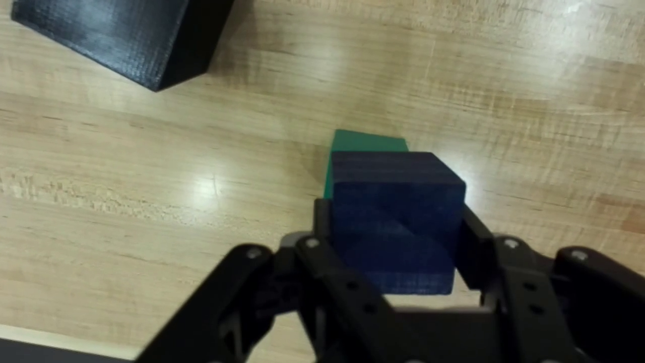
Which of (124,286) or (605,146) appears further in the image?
(124,286)

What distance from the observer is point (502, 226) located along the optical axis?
0.26 meters

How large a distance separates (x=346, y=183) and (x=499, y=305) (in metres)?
0.06

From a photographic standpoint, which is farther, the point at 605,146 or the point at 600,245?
the point at 600,245

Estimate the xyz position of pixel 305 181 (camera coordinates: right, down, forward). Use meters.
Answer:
(-0.012, 0.000, 0.252)

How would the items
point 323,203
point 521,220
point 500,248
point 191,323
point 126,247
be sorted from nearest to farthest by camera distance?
point 191,323
point 500,248
point 323,203
point 521,220
point 126,247

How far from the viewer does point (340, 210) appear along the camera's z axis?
5.55 inches

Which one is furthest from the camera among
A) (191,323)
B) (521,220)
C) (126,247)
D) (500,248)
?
(126,247)

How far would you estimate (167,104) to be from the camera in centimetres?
23.7

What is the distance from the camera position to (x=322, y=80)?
0.739 ft

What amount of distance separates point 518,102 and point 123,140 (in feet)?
0.84

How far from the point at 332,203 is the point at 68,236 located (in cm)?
24.4

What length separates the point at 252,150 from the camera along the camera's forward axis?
245 mm

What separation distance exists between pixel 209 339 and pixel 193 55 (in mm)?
149

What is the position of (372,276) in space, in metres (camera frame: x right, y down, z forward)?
(0.020, 0.037, 0.147)

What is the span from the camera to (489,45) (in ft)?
0.70

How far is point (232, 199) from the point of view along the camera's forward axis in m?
0.26

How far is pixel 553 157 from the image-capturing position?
0.23 meters

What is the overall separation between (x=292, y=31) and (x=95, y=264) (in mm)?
233

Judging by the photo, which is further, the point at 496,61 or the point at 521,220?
the point at 521,220

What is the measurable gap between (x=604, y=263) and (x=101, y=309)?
342 mm

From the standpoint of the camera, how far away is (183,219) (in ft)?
0.88

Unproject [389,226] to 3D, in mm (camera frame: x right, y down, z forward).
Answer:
(26, 17, 142)
